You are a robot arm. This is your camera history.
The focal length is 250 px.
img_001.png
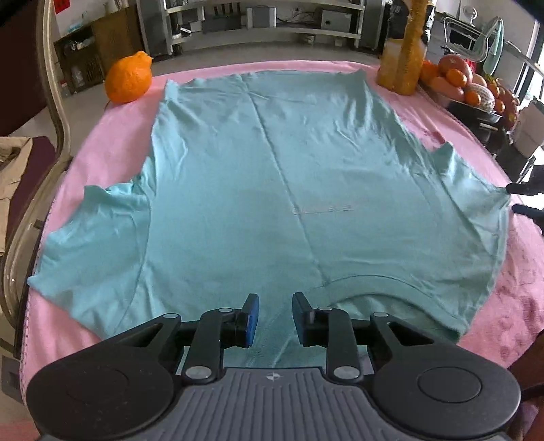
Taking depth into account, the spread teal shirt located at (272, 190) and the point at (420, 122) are 12 in apart.
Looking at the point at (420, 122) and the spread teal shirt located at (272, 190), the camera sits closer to the spread teal shirt located at (272, 190).
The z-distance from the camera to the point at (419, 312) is 7 in.
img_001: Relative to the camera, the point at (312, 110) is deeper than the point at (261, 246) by 5 in.
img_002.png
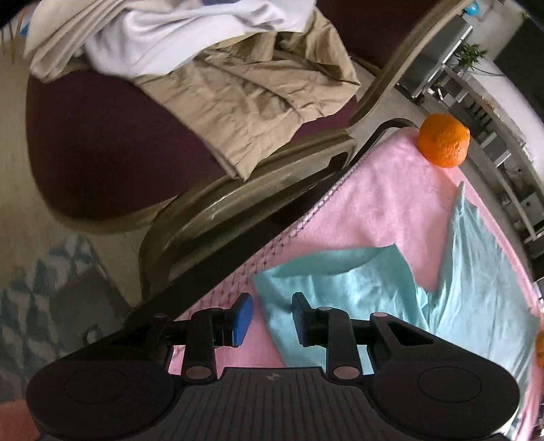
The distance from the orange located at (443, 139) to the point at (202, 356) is 17 in.
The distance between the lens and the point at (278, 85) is 7 in.
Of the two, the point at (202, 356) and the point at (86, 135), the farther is the point at (86, 135).
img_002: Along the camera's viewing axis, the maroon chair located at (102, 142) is 5 in out.
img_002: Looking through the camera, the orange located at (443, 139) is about 12 in away.
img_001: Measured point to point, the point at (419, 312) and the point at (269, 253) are 5 in apart.
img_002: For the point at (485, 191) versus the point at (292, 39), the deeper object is the point at (485, 191).
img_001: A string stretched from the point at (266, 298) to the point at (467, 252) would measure 8 in.
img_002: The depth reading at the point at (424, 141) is 13 in.
